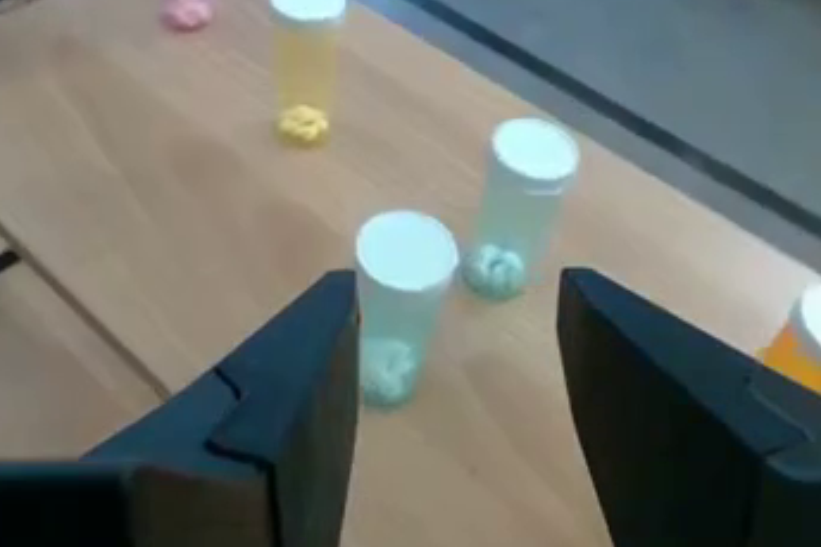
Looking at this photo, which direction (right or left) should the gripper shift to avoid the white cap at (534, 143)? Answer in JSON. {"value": "left"}
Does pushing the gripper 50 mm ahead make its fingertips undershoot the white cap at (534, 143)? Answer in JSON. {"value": true}
